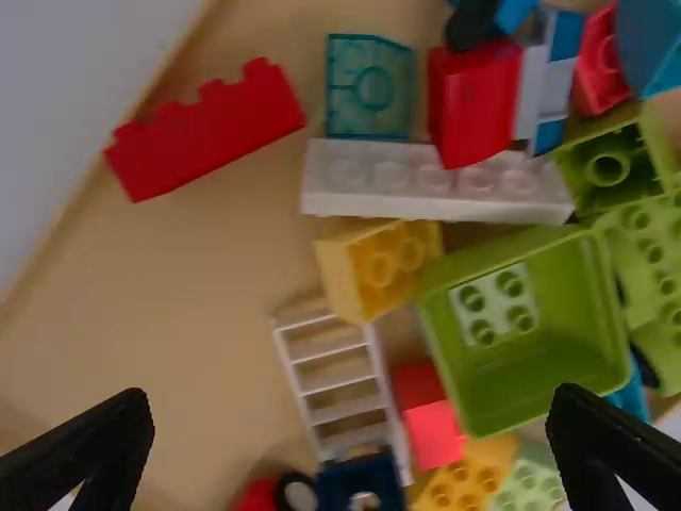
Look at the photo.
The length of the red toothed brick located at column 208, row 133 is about seven centimetres.
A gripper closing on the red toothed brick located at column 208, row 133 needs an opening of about two centimetres.
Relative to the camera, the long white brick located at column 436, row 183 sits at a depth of fifteen centimetres.
